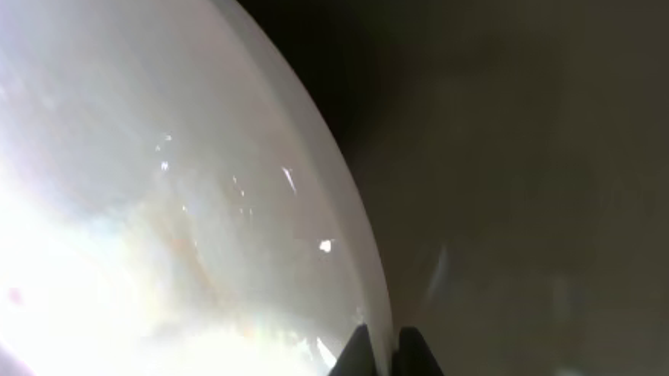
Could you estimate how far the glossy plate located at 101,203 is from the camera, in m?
0.119 m.
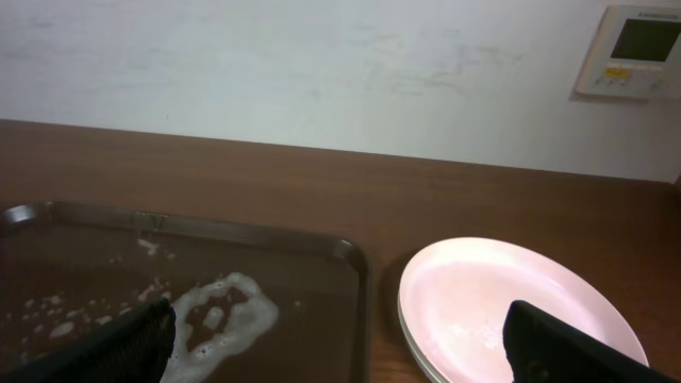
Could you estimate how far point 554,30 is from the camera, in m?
0.517 m.
